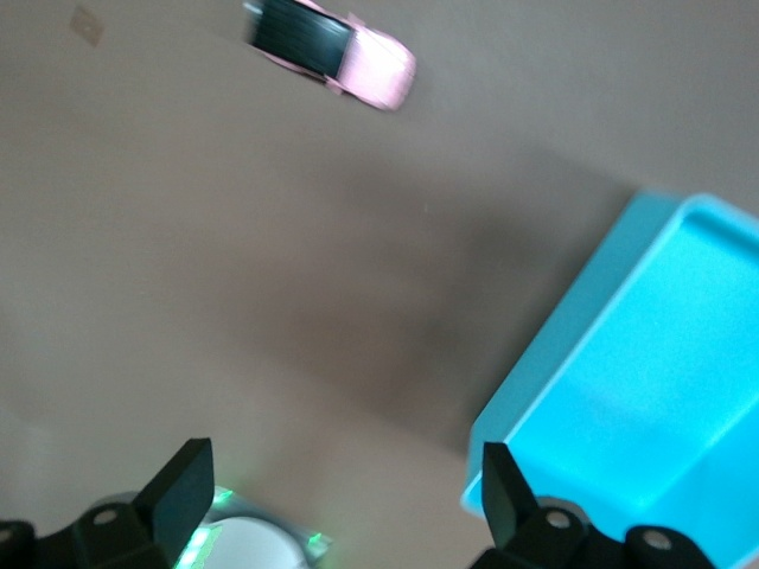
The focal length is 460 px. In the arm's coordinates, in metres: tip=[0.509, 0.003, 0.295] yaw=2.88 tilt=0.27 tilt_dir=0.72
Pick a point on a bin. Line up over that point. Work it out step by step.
Bin: pixel (557, 403)
Where the gripper would land: (415, 244)
Gap right in the image ≈ 0.152 m
Gap up in the image ≈ -0.167 m
Image right, in the arm's axes = (cos(yaw), sin(yaw)) = (cos(2.88), sin(2.88)) = (-0.966, 0.259)
Image up, in the arm's axes = (-sin(yaw), cos(yaw)) = (-0.259, -0.966)
Move = gap right × image right + gap up × image up = 0.152 × (-0.966, 0.259) + (-0.167) × (-0.259, -0.966) = (-0.104, 0.201) m
New position = tip + move = (0.509, 0.003) + (-0.104, 0.201) = (0.405, 0.204) m
Length of the move = √((-0.104)² + 0.201²) = 0.226 m
Lined up before the move (within 0.02 m)? 0.226 ≥ 0.02, so no
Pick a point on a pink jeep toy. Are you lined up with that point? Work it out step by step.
Pink jeep toy: pixel (338, 55)
Where the gripper would land: (415, 244)
Gap right in the image ≈ -0.067 m
Gap up in the image ≈ 0.166 m
Image right, in the arm's axes = (cos(yaw), sin(yaw)) = (cos(2.88), sin(2.88)) = (-0.966, 0.259)
Image up, in the arm's axes = (-sin(yaw), cos(yaw)) = (-0.259, -0.966)
Move = gap right × image right + gap up × image up = -0.067 × (-0.966, 0.259) + 0.166 × (-0.259, -0.966) = (0.022, -0.178) m
New position = tip + move = (0.509, 0.003) + (0.022, -0.178) = (0.531, -0.175) m
Length of the move = √(0.022² + (-0.178)²) = 0.179 m
Lined up (within 0.02 m)? 0.179 ≥ 0.02, so no
